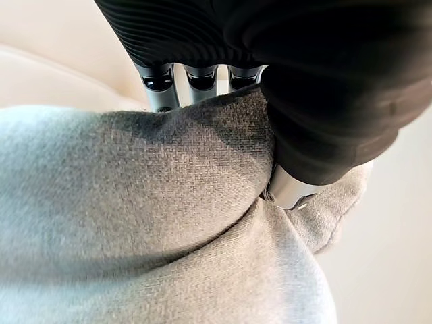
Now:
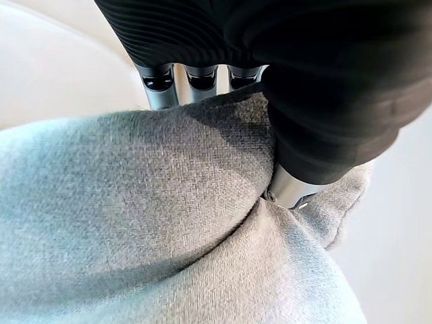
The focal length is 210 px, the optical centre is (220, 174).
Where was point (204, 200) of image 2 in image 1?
moved
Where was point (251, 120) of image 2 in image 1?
moved
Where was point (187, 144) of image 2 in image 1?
moved
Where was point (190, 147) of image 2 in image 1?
moved
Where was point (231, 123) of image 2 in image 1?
moved
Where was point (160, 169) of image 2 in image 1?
moved
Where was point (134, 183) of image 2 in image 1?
moved
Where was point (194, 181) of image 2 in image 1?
moved
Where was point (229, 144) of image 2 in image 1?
moved
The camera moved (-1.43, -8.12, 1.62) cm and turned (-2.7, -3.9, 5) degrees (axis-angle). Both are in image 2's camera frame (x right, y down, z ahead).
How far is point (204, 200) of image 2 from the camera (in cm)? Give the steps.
Same point in image 1: it moved, so can't triangulate
Depth by eye ≈ 6.7 cm
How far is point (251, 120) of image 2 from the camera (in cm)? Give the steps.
Same point in image 1: it moved, so can't triangulate
Depth by eye ≈ 7.0 cm
